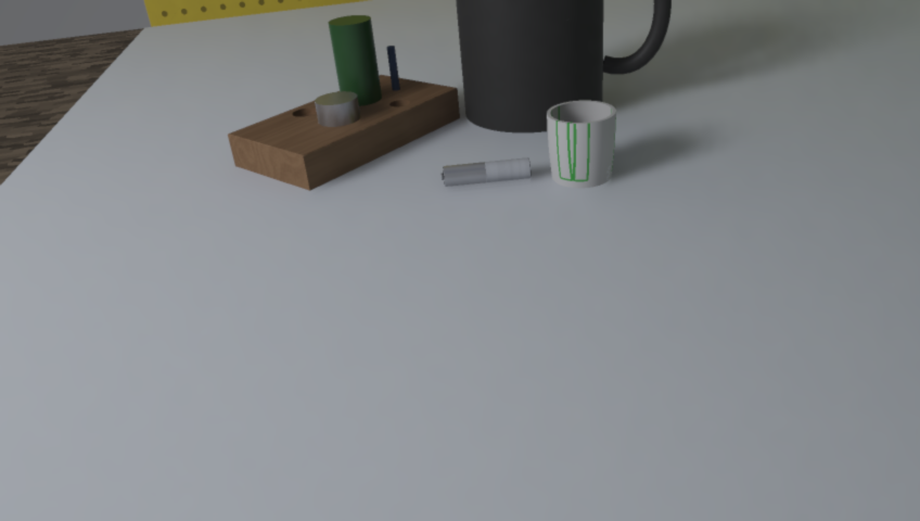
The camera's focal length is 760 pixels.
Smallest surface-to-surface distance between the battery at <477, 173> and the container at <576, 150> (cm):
1.0 centimetres
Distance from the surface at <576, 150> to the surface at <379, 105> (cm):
14.0 centimetres
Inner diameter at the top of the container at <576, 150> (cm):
3.0 centimetres
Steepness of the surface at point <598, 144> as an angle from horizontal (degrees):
88 deg
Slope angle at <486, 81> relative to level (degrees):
90 deg
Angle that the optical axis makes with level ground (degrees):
30 deg
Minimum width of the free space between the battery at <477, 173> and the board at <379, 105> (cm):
5.6 centimetres
